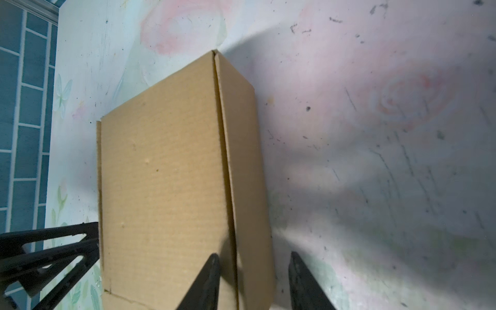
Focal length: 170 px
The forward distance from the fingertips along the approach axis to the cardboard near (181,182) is 3.8 cm.
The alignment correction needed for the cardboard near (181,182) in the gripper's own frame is 4.6 cm left and 2.3 cm up.
